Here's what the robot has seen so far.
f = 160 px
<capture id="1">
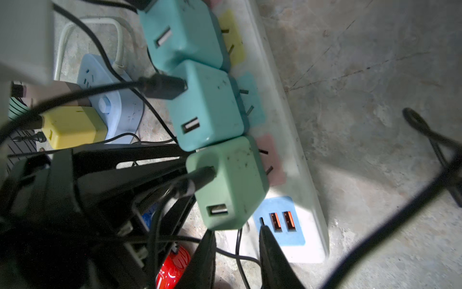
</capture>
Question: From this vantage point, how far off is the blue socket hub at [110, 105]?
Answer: Its depth is about 7.5 inches.

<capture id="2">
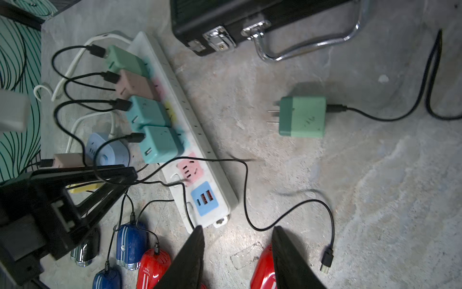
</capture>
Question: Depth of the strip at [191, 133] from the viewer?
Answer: Looks like 8.9 inches.

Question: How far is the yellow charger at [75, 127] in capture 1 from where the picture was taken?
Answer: 6.8 inches, roughly.

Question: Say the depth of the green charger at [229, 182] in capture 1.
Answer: 3.2 inches or so.

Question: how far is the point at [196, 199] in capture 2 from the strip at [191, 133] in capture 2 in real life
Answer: approx 3.3 inches

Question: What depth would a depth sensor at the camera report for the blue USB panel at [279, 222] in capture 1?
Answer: Somewhere near 4.6 inches.

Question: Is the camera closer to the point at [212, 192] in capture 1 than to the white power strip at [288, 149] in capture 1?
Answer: yes

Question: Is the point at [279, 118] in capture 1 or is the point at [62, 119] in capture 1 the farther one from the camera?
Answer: The farther one is the point at [62, 119] in capture 1.

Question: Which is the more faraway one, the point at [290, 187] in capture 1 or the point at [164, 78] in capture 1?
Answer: The point at [290, 187] in capture 1.

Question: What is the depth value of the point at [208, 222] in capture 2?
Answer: I'd estimate 8.4 inches.

